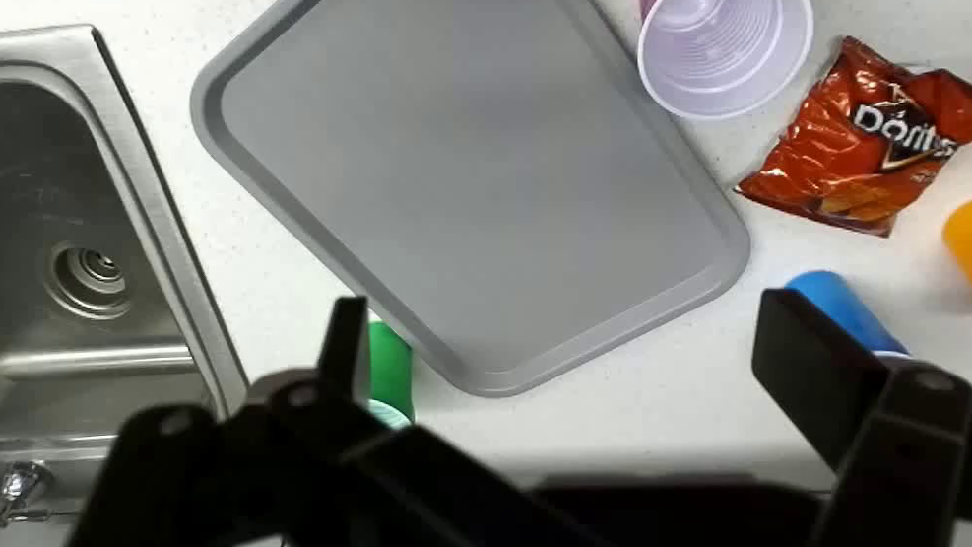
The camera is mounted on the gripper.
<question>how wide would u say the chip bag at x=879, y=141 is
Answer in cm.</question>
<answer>10.4 cm</answer>
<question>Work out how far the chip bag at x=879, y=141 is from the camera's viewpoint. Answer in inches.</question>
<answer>19.5 in</answer>
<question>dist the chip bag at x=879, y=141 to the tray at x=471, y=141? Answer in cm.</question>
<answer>28.7 cm</answer>
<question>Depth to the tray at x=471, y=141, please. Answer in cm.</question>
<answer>57.0 cm</answer>
